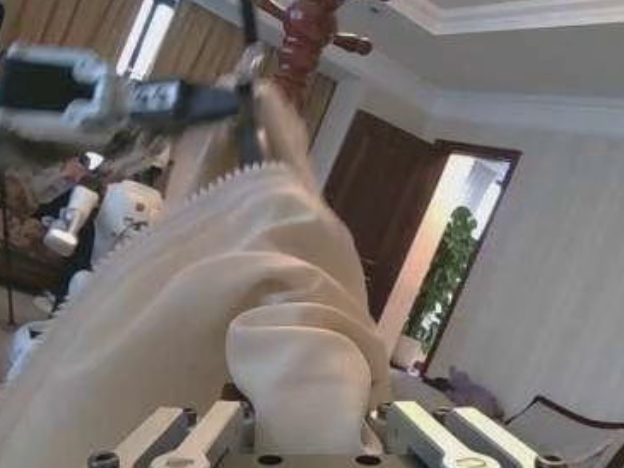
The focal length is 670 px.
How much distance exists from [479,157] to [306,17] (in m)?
4.253

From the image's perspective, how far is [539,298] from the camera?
13.902 feet

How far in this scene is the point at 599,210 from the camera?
411.6 cm

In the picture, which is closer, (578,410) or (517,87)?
(578,410)

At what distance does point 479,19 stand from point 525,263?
156.6 centimetres

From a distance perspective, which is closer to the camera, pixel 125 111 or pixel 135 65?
pixel 125 111

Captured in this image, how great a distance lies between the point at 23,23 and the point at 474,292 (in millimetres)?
3603

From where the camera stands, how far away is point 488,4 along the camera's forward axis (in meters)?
3.877

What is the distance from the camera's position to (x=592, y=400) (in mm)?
3730

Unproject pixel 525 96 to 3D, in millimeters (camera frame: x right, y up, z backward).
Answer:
(1507, 976, -4846)

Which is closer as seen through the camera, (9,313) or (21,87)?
(21,87)

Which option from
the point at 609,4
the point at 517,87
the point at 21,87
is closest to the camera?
the point at 21,87

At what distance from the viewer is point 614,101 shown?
422.4 cm

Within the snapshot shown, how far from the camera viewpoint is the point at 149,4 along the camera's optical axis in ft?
16.132

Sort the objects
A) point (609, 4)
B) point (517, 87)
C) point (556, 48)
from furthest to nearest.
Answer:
1. point (517, 87)
2. point (556, 48)
3. point (609, 4)

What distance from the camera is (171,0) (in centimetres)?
498.6

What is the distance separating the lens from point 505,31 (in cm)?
380.3

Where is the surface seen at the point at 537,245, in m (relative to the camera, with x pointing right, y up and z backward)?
(1.443, -0.072, -4.392)

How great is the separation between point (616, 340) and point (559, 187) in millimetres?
1112

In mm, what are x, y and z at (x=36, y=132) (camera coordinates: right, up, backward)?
(-119, 44, -283)

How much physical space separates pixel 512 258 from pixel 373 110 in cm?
161.2

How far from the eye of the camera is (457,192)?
5.692 m

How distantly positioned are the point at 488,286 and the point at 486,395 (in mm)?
848
